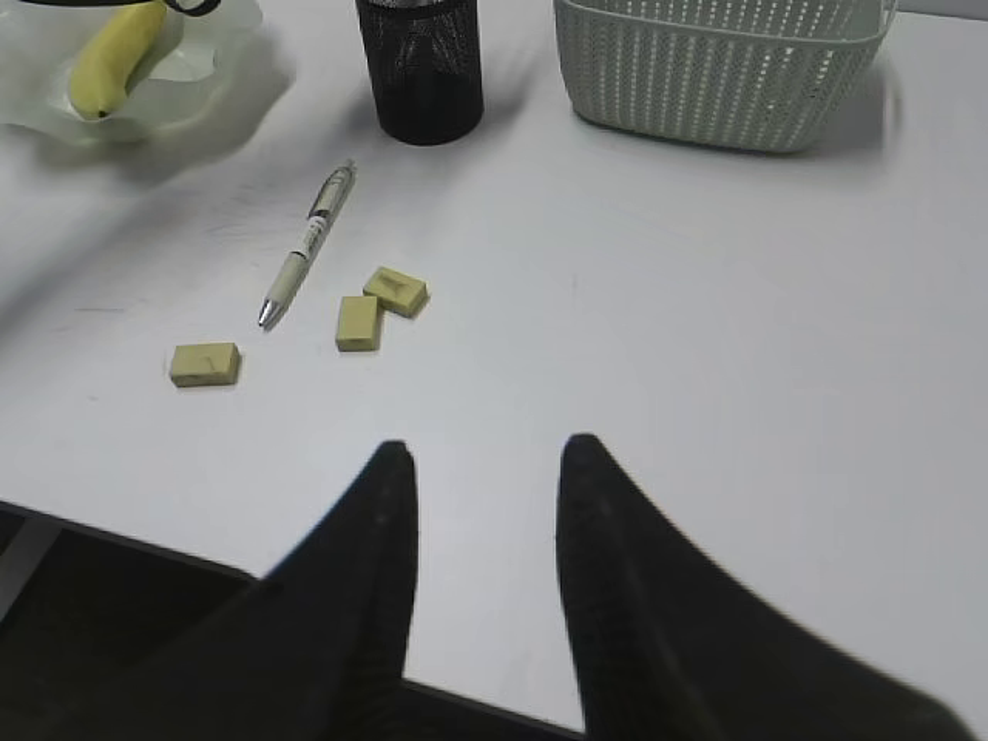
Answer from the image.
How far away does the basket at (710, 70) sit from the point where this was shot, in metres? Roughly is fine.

0.44 metres

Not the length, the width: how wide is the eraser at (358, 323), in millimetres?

22 millimetres

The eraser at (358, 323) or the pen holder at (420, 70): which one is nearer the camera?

the eraser

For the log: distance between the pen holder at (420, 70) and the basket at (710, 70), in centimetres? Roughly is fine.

17 centimetres

